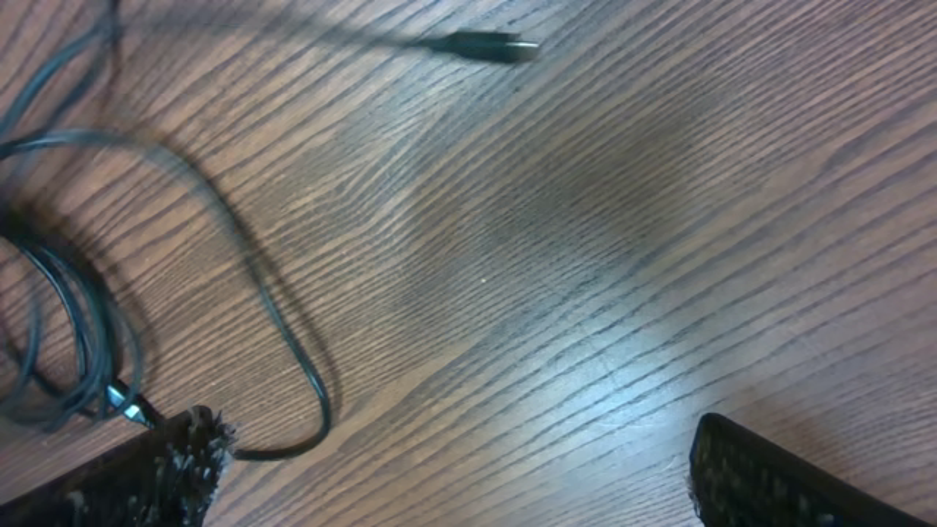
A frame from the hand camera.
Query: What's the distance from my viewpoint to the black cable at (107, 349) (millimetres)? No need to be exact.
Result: 253
